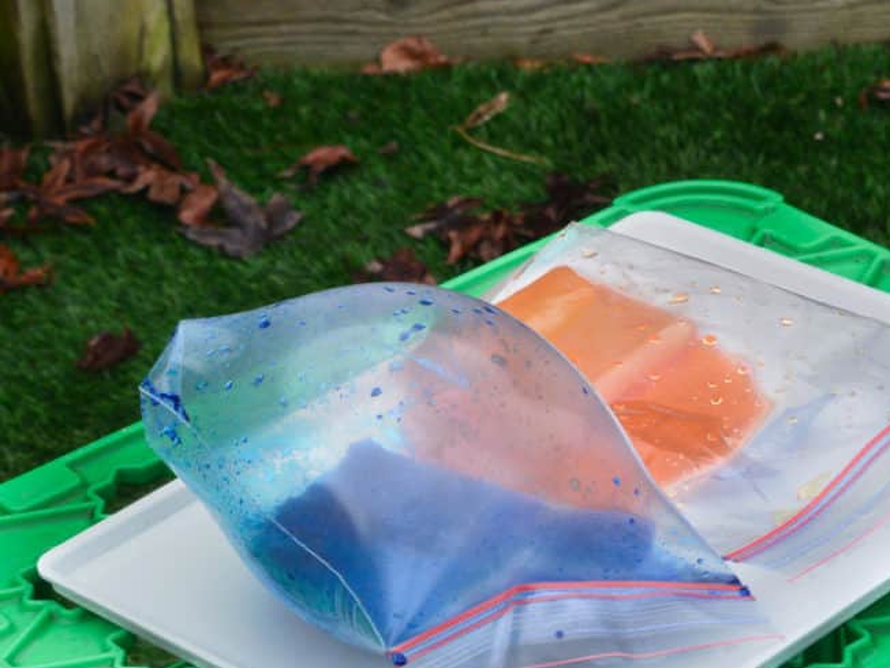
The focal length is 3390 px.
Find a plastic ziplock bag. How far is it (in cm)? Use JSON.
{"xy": [432, 491], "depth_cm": 97.7}
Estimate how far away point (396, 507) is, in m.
0.975
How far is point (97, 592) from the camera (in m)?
1.052
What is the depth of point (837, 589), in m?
1.017
